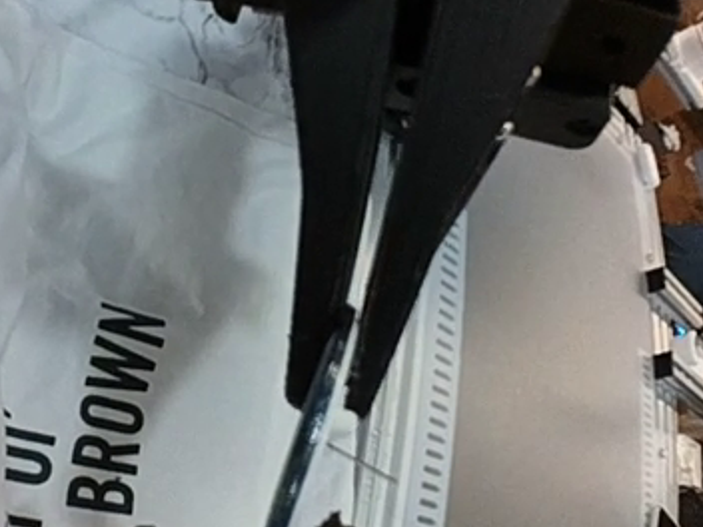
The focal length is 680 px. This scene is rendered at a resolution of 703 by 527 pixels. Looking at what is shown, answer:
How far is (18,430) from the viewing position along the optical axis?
23.5 cm

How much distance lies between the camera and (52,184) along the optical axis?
26.6 centimetres

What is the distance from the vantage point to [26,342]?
245mm

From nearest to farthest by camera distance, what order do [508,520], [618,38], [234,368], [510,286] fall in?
[618,38]
[234,368]
[508,520]
[510,286]

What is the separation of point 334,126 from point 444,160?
0.016m

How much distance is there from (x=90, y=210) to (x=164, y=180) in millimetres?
46

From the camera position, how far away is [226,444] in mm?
306

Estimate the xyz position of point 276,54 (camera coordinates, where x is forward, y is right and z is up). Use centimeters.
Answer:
(40.3, -4.4, 12.8)

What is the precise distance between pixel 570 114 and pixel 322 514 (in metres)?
0.260

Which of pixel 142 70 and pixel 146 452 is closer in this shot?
pixel 146 452

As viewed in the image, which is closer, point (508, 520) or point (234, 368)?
point (234, 368)

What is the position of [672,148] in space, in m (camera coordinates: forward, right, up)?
(3.816, 1.968, 0.650)

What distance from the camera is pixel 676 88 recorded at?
1.236 m

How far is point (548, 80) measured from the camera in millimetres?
137

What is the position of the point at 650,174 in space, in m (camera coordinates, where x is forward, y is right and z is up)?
(0.889, 0.420, 0.115)

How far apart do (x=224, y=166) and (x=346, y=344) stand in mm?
262

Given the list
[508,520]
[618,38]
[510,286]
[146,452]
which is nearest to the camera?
[618,38]

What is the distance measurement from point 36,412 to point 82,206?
0.090m

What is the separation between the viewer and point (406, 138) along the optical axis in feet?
0.312

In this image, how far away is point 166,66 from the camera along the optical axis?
0.338 metres

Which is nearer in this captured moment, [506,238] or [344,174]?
[344,174]

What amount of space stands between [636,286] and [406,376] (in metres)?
0.448

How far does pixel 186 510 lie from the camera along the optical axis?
28.0cm
